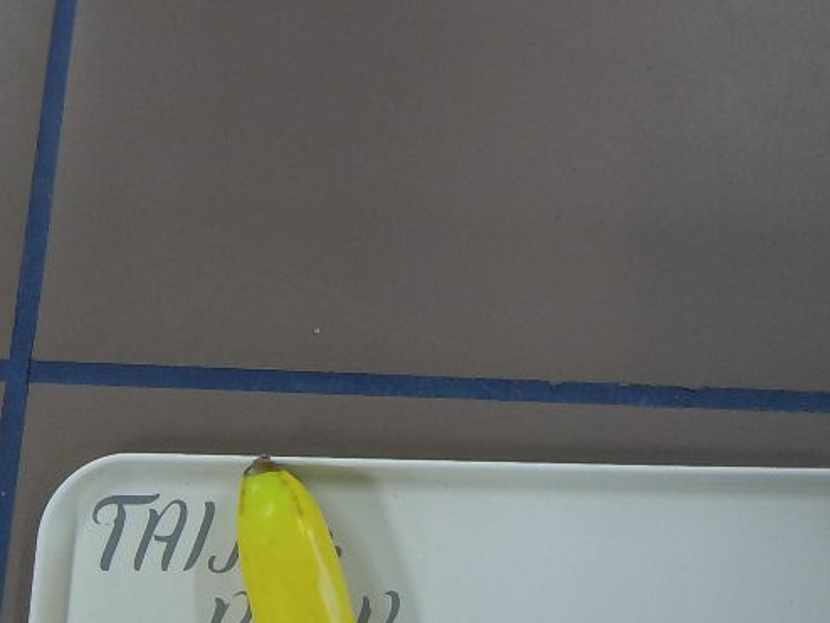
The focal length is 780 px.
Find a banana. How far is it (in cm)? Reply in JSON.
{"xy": [291, 570], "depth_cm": 29.7}
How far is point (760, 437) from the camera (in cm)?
35.7
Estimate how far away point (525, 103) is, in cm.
38.0
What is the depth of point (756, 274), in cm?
37.2
